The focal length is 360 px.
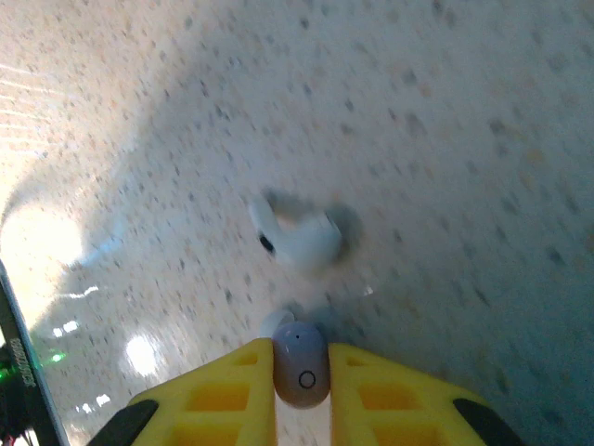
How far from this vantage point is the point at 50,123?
8.58 inches

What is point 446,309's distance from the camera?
78mm

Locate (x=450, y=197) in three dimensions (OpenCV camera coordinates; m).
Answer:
(0.032, -0.006, 0.076)

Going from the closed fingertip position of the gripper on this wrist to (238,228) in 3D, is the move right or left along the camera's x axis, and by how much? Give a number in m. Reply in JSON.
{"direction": "left", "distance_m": 0.021}

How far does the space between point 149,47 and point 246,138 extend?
7.0cm

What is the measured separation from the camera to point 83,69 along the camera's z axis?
0.185 meters

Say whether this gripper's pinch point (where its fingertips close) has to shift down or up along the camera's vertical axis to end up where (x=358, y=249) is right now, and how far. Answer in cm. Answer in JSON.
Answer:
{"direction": "up", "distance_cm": 2.9}

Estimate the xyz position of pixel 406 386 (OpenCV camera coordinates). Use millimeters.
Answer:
(21, 31, 70)

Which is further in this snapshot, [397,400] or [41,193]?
[41,193]

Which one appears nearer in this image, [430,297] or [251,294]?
[430,297]

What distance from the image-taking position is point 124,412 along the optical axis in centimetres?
6.0

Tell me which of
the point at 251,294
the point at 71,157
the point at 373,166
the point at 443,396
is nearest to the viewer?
the point at 443,396

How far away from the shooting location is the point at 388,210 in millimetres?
85

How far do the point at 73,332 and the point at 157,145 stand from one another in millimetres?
140

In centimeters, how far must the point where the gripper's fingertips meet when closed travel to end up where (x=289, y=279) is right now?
2.3

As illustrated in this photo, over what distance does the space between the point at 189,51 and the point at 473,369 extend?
0.130 meters

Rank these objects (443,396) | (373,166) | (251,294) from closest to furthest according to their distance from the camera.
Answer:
(443,396)
(373,166)
(251,294)

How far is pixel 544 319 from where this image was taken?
66 mm

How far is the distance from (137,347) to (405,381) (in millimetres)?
136

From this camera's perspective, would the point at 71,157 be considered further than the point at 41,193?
No

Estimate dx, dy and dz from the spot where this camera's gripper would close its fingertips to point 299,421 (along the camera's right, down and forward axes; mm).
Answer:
(-1, 22, 13)

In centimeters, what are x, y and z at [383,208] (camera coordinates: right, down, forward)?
(2.0, -0.4, 8.5)

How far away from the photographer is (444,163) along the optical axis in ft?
0.250

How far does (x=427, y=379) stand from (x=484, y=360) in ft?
0.044

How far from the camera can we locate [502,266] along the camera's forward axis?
70 millimetres

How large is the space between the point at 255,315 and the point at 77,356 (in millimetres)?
160

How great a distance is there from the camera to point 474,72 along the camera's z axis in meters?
0.071
